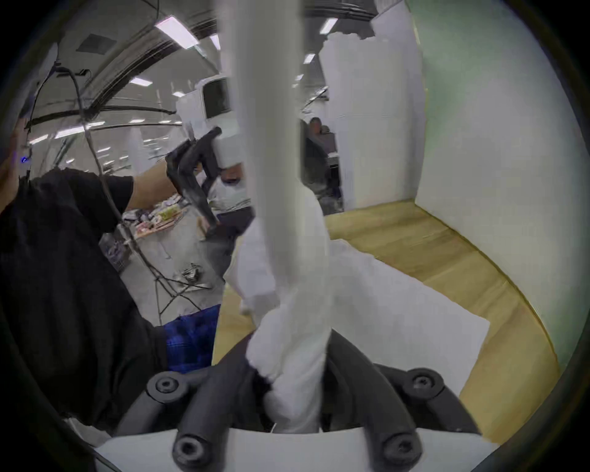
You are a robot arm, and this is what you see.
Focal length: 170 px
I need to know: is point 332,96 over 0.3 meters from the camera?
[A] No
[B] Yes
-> [B] Yes
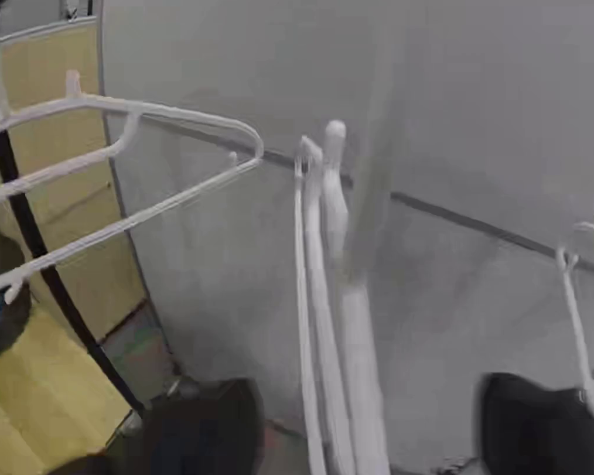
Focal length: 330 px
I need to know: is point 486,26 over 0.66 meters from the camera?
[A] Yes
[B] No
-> [B] No
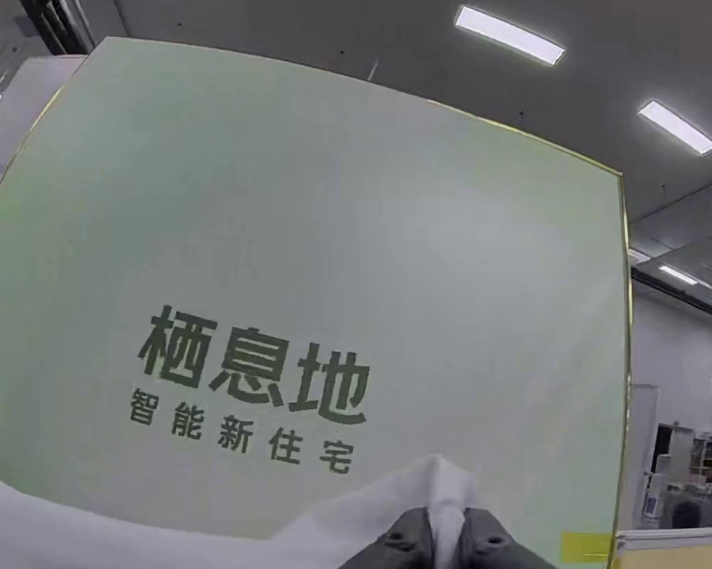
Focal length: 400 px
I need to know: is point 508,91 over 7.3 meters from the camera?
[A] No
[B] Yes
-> [A] No
